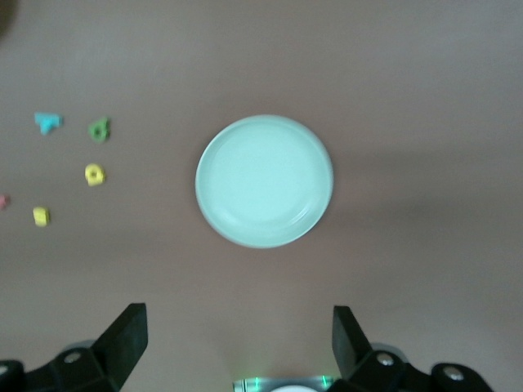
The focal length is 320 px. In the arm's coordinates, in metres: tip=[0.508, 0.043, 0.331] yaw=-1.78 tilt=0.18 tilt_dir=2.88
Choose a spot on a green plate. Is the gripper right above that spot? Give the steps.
Green plate: at (263, 180)
Spot straight below the gripper: (255, 174)
Gap right in the image ≈ 0.011 m
Gap up in the image ≈ -0.010 m
Image right, in the arm's axes = (cos(yaw), sin(yaw)) = (cos(-1.78), sin(-1.78)) = (-0.208, -0.978)
Image up, in the arm's axes = (-sin(yaw), cos(yaw)) = (0.978, -0.208)
Move = gap right × image right + gap up × image up = 0.011 × (-0.208, -0.978) + (-0.010) × (0.978, -0.208) = (-0.012, -0.009) m
New position = tip + move = (0.508, 0.043) + (-0.012, -0.009) = (0.496, 0.034) m
Distance to move = √((-0.012)² + (-0.009)²) = 0.015 m
Lined up (within 0.02 m)? 0.015 < 0.02, so yes
